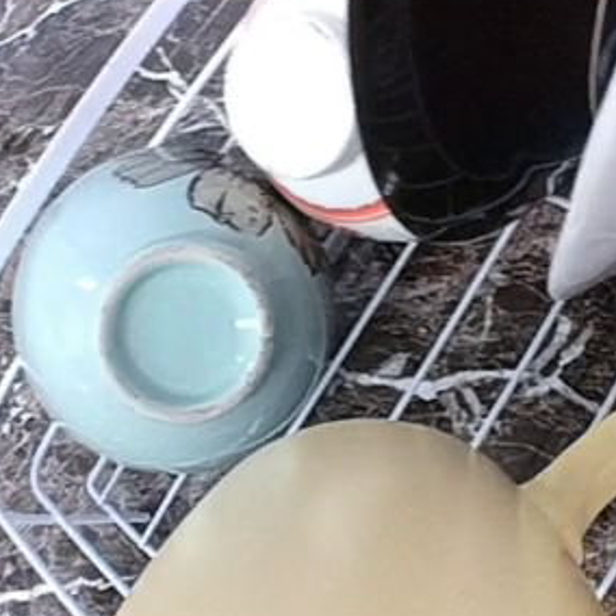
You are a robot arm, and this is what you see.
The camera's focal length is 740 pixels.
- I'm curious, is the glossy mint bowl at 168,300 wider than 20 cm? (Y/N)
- N
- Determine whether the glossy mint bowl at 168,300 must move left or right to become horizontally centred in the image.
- right
